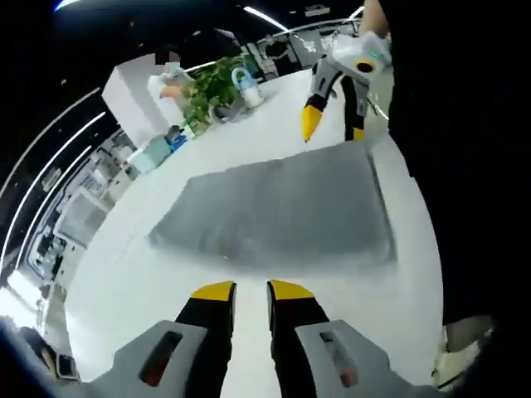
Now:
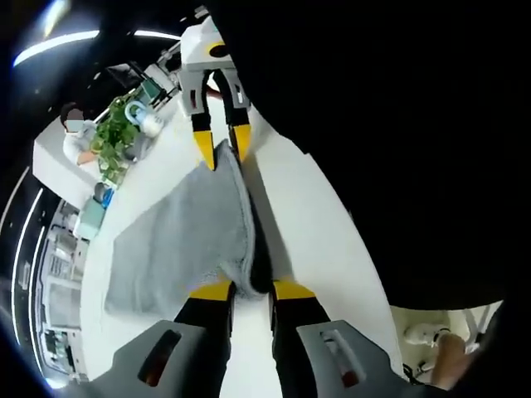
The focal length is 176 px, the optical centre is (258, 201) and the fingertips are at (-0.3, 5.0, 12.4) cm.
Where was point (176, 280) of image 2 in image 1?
[269, 237]
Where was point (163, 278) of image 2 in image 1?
[253, 230]
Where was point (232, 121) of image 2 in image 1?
[352, 123]
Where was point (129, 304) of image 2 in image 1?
[193, 242]
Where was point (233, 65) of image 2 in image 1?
[367, 82]
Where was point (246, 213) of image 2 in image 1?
[372, 207]
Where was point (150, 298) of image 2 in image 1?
[233, 243]
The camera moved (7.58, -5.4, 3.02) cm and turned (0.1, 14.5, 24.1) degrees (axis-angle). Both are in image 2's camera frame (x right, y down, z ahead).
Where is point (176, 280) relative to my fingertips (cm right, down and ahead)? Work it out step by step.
In image 1: (269, 237)
Lens distortion: too large to triangulate
Depth ≈ 16.3 cm
Right of the camera ≈ -8.9 cm
Down from the camera ≈ 8.6 cm
From the fingertips = (right, down, depth) − fingertips = (-8.9, 8.6, 16.3) − (-0.3, 5.0, 12.4) = (-8.6, 3.6, 3.9) cm
Would closing now pinch that exact spot? no
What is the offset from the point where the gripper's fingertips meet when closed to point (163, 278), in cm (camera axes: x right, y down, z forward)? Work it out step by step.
In image 1: (253, 230)
Lens distortion: too large to triangulate
Depth ≈ 17.4 cm
Right of the camera ≈ -11.2 cm
Down from the camera ≈ 9.1 cm
From the fingertips = (right, down, depth) − fingertips = (-11.2, 9.1, 17.4) − (-0.3, 5.0, 12.4) = (-10.9, 4.1, 5.0) cm
Would closing now pinch that exact spot? no
